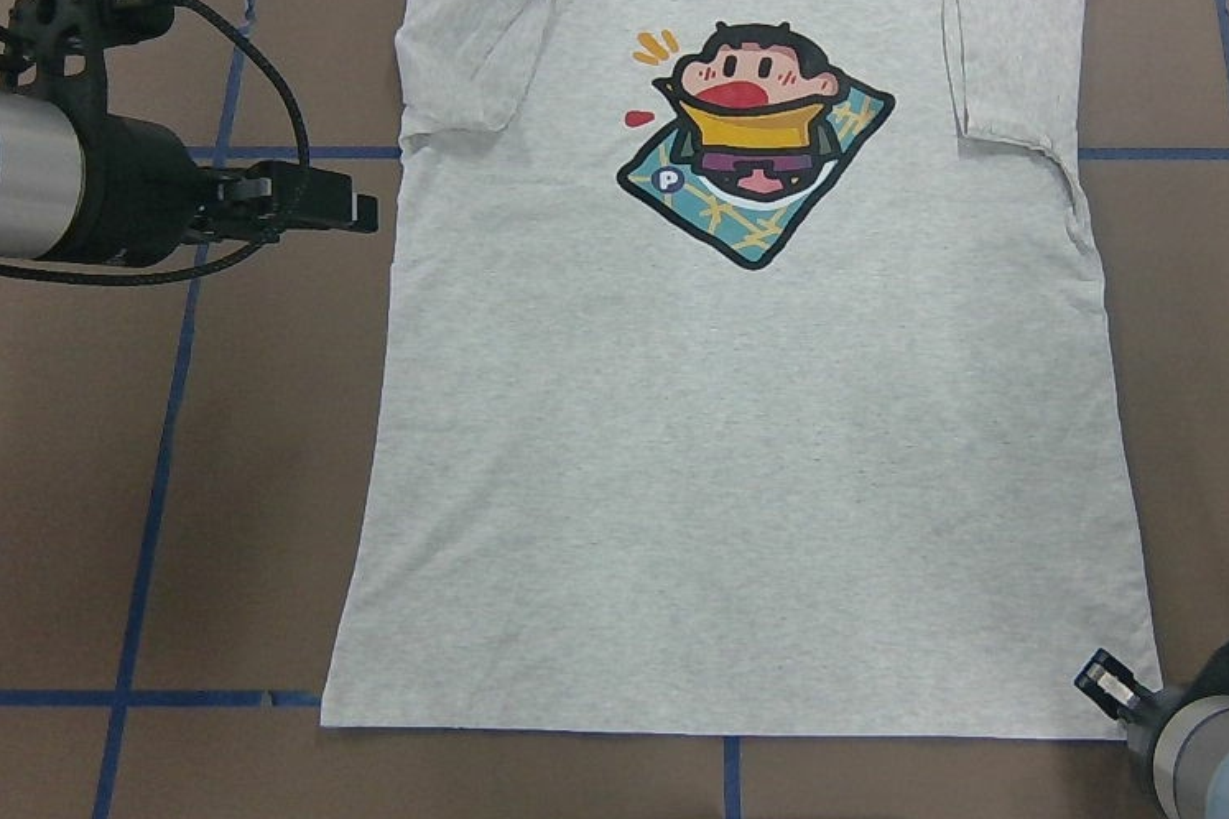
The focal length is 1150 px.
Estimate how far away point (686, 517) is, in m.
0.795
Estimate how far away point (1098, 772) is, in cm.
74.2
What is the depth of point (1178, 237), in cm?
88.2
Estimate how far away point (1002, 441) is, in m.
0.818
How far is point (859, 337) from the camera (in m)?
0.847
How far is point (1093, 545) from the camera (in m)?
0.793
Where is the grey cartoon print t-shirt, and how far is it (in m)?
(741, 357), 0.839 m
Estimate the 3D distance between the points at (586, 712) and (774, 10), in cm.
55.4
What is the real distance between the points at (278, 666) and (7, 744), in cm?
17.1
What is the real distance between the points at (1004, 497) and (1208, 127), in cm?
34.6
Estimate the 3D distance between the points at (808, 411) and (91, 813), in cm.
52.8
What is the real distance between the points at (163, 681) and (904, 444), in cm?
52.0
